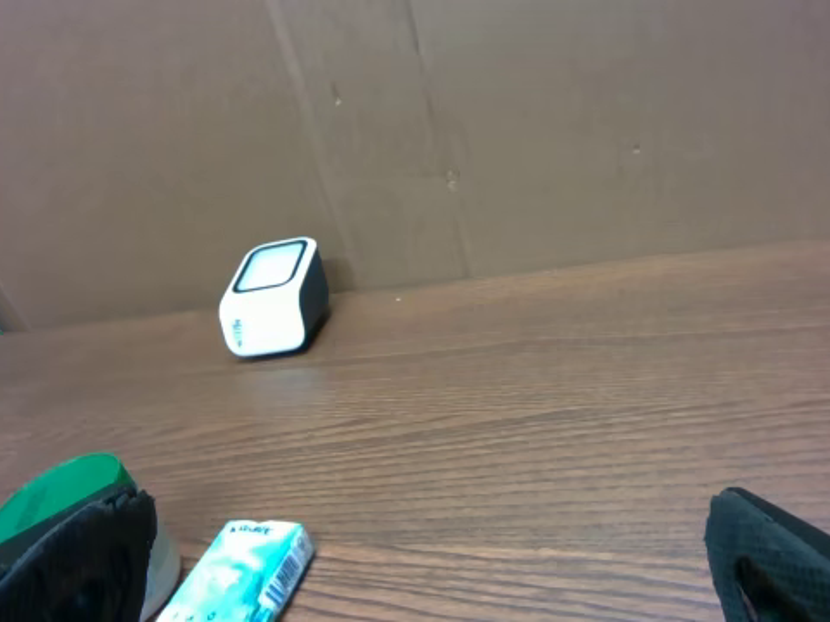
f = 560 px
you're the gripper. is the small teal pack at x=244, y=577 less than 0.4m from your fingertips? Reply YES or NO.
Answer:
YES
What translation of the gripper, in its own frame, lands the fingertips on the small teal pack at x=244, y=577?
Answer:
0.105m left, then 0.181m down, then 0.137m forward
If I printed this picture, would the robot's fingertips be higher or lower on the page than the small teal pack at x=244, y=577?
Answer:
higher
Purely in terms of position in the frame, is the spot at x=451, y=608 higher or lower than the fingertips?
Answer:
lower
